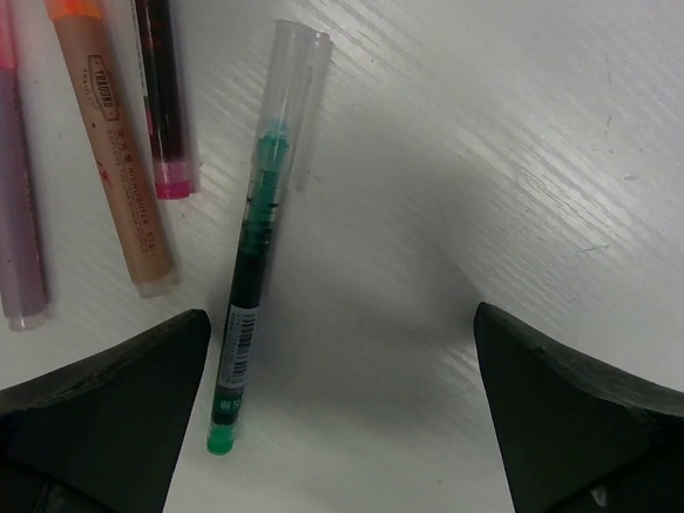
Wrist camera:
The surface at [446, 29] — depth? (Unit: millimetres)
about 124 mm
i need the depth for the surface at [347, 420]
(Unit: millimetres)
about 162 mm
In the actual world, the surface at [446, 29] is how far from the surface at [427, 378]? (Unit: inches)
about 4.2 in
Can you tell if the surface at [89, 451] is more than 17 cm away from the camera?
no
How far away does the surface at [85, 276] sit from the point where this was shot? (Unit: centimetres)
about 15.1 cm
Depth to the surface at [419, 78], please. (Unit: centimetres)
about 12.8 cm
